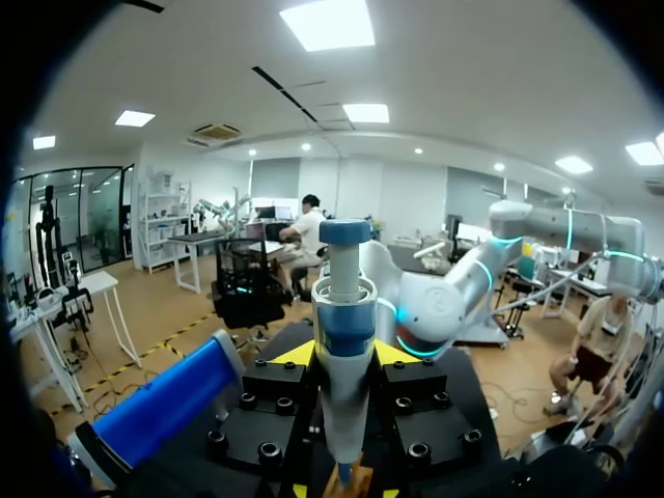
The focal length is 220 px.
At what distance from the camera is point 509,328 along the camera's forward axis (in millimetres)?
2071

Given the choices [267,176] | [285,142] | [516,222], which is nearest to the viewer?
[516,222]

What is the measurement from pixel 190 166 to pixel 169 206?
3.481 ft

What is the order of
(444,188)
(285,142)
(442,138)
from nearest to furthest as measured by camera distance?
1. (442,138)
2. (285,142)
3. (444,188)

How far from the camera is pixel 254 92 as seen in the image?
6.363 feet

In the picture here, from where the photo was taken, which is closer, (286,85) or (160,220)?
(286,85)

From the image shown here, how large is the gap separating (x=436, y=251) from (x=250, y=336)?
2018 mm

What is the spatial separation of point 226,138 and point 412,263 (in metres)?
4.117

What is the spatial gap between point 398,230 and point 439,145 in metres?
2.269

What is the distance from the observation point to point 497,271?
431 mm

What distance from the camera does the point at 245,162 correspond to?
5735 millimetres

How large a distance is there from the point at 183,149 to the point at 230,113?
213.7 centimetres

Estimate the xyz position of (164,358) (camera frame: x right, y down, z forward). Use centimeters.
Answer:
(-149.5, 83.5, 125.5)

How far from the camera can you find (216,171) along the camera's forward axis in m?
4.673

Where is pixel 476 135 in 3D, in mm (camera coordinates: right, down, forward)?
(2098, -1934, 2565)

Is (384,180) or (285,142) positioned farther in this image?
(384,180)

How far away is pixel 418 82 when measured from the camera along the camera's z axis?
1.629 metres

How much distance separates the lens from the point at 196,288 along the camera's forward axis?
2596mm

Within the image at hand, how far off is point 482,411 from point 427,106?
298.3cm

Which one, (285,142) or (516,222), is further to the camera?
(285,142)

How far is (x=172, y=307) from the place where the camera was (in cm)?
208.0

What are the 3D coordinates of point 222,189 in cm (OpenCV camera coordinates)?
(-317.6, -185.5, 502.2)

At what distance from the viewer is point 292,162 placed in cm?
547.2
